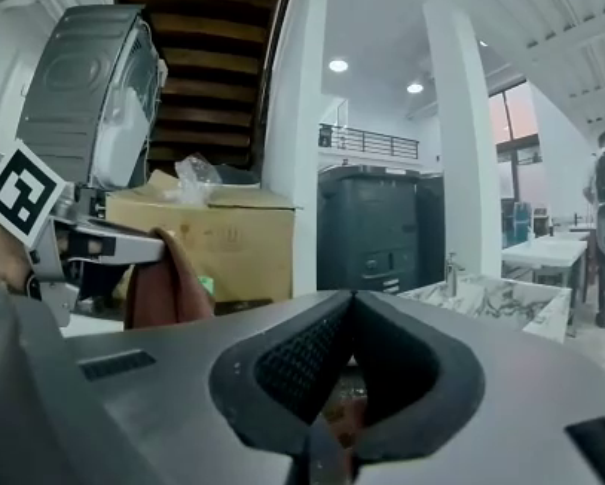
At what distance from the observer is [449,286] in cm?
76.6

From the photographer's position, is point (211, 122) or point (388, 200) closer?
point (388, 200)

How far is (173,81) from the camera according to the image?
5.395 feet

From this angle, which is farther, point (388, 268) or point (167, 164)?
point (167, 164)

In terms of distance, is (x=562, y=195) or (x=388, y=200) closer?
(x=388, y=200)

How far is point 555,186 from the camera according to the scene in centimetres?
282.0

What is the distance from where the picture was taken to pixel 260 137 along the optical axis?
232.6 centimetres

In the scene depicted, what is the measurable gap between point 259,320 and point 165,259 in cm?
23.5

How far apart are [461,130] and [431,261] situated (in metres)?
0.81

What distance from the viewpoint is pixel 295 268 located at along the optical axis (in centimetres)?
90.3

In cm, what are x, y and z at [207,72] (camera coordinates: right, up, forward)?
(-91.8, 139.7, 159.5)

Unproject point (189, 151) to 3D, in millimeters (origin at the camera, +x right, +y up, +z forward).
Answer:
(-1316, 951, 2366)

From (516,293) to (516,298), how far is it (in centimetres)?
1.9

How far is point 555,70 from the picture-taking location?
3.739 ft

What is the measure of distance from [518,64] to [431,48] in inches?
64.58

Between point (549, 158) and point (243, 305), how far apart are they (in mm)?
6007

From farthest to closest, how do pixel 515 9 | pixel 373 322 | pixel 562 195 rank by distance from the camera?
pixel 562 195 → pixel 515 9 → pixel 373 322

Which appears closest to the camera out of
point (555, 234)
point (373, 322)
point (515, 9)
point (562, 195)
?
point (373, 322)

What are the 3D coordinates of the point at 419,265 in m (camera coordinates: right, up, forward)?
(0.690, -0.166, 1.260)

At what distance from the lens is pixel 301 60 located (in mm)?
813

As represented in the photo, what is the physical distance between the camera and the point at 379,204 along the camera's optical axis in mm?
1074

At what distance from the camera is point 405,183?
1116 millimetres

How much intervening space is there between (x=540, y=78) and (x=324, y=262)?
11.258 ft
